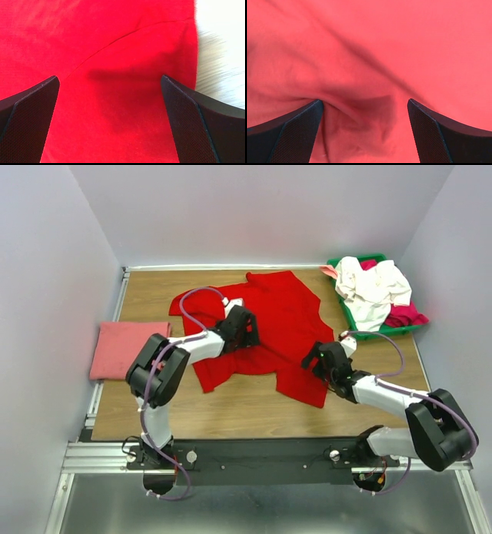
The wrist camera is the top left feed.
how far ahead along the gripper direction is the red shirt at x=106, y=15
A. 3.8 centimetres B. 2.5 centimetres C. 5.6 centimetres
C.
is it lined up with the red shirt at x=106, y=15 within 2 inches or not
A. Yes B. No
A.
